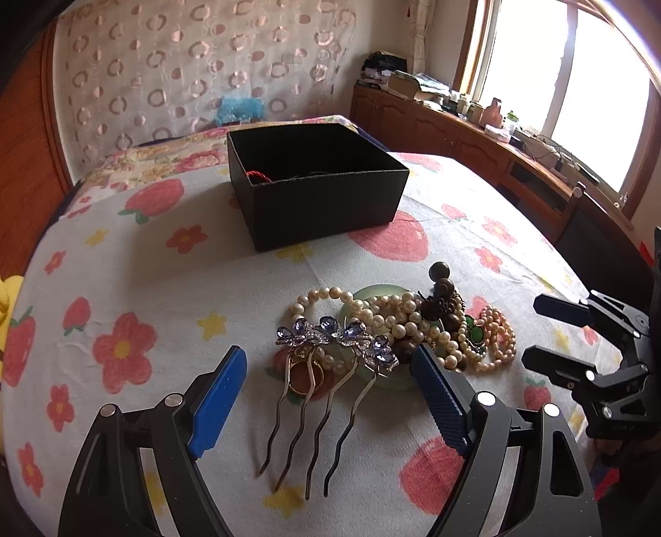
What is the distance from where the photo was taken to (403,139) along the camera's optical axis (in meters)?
1.520

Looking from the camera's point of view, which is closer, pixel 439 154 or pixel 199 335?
pixel 199 335

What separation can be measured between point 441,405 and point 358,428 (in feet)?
0.173

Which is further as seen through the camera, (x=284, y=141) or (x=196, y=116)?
(x=196, y=116)

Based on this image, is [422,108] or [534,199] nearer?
[534,199]

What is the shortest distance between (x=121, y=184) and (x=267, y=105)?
1.403 metres

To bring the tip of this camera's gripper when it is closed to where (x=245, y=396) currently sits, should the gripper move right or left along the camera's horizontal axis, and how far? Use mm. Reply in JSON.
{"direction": "left", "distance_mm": 43}

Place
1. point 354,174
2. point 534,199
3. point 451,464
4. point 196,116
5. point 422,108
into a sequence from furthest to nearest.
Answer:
point 196,116 > point 422,108 > point 534,199 > point 354,174 > point 451,464

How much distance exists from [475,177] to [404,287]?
327mm

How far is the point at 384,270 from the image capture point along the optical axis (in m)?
0.186

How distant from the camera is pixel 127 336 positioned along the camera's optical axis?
122mm

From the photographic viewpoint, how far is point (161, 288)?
0.490 feet

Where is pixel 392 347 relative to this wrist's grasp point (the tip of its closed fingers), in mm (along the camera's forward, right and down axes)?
(3, 34, 2)

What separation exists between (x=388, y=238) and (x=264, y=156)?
15.1 centimetres

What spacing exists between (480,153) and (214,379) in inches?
57.67

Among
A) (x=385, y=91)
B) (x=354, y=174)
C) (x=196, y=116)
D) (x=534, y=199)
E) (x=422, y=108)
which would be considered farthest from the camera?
(x=385, y=91)

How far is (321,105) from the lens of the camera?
173.7cm

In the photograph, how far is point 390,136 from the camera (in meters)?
1.616

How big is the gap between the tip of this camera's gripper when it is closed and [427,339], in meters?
0.056

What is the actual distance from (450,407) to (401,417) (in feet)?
0.185

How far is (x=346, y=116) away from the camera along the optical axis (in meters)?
1.925

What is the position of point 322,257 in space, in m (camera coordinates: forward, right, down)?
(0.186, -0.006, -0.017)

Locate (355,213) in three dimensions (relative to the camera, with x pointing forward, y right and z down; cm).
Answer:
(19.5, 2.0, -5.3)

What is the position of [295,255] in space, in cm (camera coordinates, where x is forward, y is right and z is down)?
(18.4, -2.5, -1.9)

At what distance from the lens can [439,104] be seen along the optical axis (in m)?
1.306

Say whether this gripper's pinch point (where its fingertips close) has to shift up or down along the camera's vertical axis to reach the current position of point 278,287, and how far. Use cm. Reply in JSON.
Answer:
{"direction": "up", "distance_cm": 3.1}

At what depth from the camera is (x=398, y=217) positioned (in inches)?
9.25
